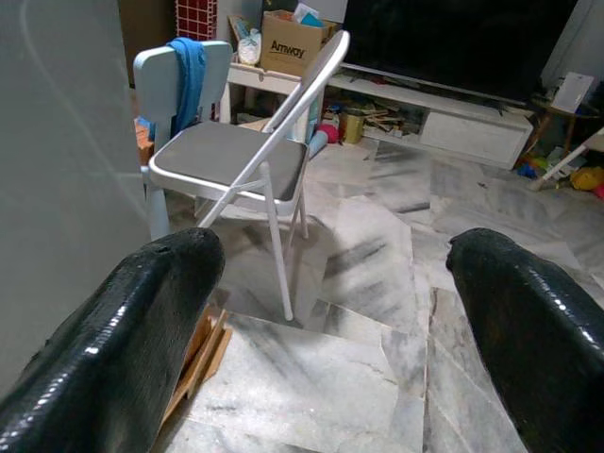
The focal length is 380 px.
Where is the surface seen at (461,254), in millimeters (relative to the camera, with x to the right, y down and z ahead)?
(41, 8, 98)

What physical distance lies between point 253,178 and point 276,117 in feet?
1.261

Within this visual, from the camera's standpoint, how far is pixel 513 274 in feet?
0.247

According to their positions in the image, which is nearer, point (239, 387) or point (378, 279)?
point (239, 387)

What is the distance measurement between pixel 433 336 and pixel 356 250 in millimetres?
414

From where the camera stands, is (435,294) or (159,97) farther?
(435,294)

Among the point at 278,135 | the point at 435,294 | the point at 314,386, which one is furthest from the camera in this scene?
the point at 435,294

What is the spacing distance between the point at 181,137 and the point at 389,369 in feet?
2.809

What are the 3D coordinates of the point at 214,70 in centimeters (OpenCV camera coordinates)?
(-26.0, -46.0, 114.7)

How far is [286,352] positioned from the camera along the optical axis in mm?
1036

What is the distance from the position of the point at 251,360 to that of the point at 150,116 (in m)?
0.695

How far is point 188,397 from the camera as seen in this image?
88.3 centimetres

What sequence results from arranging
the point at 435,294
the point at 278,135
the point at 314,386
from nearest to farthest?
the point at 278,135, the point at 314,386, the point at 435,294

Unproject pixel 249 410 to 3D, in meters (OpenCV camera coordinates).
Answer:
(-0.122, 0.438, 0.899)

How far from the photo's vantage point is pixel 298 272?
129.0cm

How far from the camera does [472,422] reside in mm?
952

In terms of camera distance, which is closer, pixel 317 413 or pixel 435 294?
pixel 317 413

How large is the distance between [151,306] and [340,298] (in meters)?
1.183

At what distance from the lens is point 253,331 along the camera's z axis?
107.3 cm

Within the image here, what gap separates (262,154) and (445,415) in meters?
0.784

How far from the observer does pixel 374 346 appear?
1091 millimetres

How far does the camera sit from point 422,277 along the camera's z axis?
1.353 metres

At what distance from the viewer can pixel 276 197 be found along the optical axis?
3.000ft
